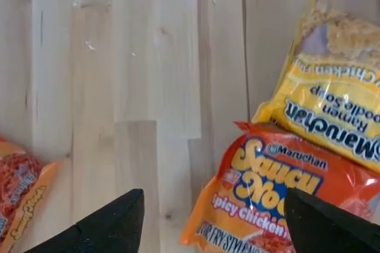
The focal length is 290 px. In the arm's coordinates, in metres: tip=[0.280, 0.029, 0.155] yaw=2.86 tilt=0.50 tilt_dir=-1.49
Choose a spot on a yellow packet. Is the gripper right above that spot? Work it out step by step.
Yellow packet: pixel (361, 123)
Going straight down, the gripper lands at: (234, 194)
Gap right in the image ~ 0.100 m
Gap up in the image ~ 0.056 m
Image right, in the arm's axes = (cos(yaw), sin(yaw)) = (cos(2.86), sin(2.86)) = (-0.961, 0.278)
Image up, in the arm's axes = (-sin(yaw), cos(yaw)) = (-0.278, -0.961)
Move = gap right * image right + gap up * image up = 0.100 * (-0.961, 0.278) + 0.056 * (-0.278, -0.961) = (-0.112, -0.026) m
New position = tip + move = (0.280, 0.029) + (-0.112, -0.026) = (0.168, 0.003) m
Distance to move = sqrt((-0.112)**2 + (-0.026)**2) = 0.115 m
Lined up (within 0.02 m)? 0.115 >= 0.02, so no
